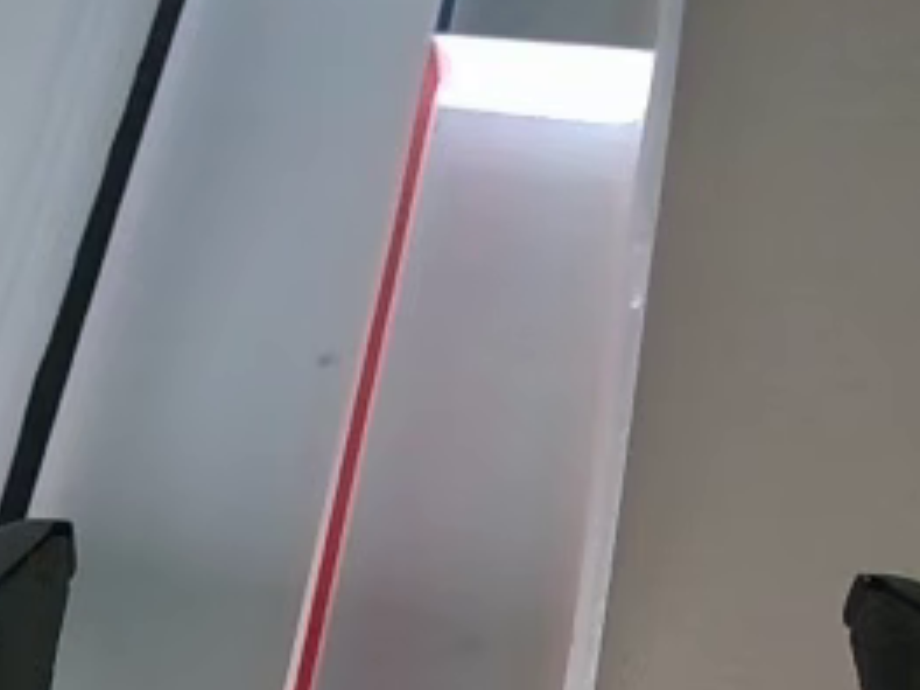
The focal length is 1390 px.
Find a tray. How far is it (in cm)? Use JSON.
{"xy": [302, 502], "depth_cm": 20.7}
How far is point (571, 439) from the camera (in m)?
0.207
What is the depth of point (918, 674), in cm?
10.6
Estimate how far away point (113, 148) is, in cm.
22.5
